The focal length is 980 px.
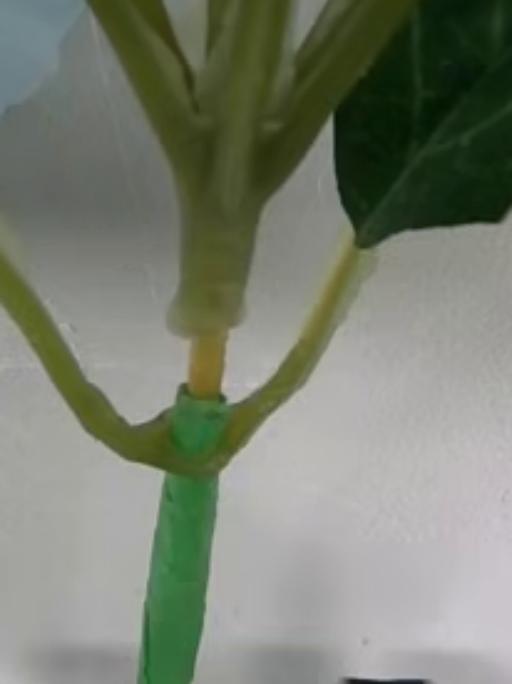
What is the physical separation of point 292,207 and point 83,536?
4.5 cm

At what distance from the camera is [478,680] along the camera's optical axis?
117mm

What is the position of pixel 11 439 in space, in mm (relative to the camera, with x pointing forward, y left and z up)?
(109, 27, -11)

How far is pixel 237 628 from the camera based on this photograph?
116mm

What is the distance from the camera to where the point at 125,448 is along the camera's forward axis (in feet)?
0.348

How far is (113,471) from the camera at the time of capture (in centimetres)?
11.0

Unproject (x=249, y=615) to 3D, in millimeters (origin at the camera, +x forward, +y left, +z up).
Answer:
(115, 1, -31)

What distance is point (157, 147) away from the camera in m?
0.097

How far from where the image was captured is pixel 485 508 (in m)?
0.109

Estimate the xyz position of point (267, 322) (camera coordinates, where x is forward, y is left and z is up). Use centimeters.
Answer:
(10.2, -0.1, 0.2)

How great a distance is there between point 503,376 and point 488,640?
31 millimetres

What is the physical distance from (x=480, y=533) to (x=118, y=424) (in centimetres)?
4.0

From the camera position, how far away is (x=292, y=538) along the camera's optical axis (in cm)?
11.2

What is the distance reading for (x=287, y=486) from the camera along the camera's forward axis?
0.359ft

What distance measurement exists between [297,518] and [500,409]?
0.97 inches

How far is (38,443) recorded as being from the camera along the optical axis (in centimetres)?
10.9

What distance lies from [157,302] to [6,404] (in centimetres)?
2.1
